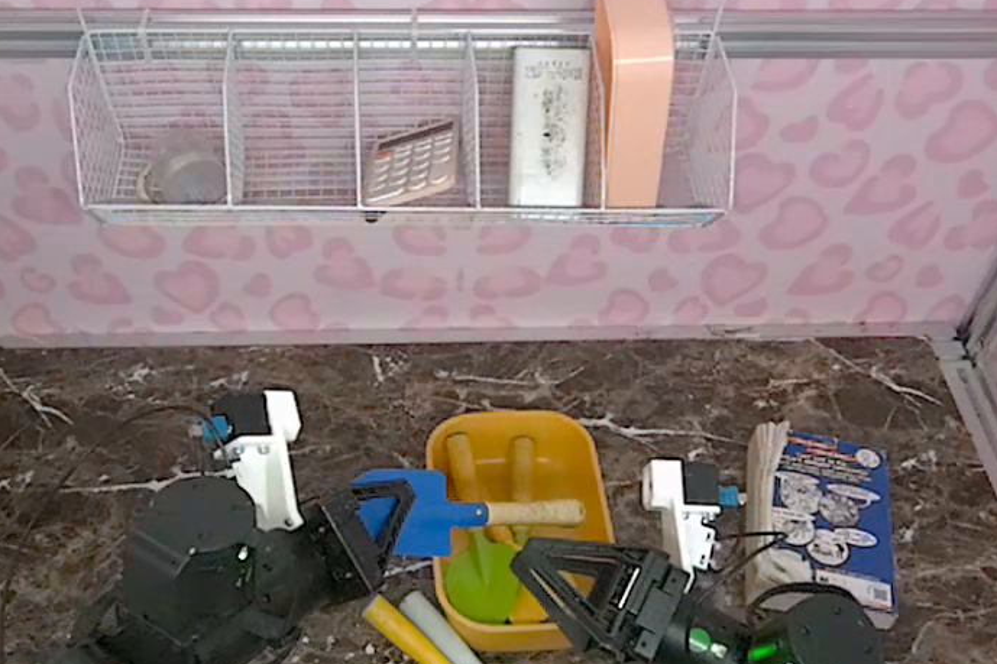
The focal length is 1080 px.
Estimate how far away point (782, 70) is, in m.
1.03
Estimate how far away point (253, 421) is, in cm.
67.7
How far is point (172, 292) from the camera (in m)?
1.23
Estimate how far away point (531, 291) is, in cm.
123.5
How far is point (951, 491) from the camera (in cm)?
109.9
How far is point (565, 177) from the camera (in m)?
0.95
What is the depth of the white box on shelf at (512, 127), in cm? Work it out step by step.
Opposite edges: (511, 207), (512, 47)
Actual size ≈ 13.8 cm
Size in pixels = √((512 − 511)² + (207 − 47)²) = 160 px
Depth = focal length × actual size / size in pixels = 1080 × 13.8 / 160 = 93.2 cm
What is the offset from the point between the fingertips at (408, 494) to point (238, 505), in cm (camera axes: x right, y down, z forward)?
-9.1, -0.4, -16.7
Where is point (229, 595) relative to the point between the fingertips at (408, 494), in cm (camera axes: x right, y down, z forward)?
-9.5, 4.4, -16.6
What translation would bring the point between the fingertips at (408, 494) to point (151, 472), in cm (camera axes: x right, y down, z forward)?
-26.6, 0.1, 38.4
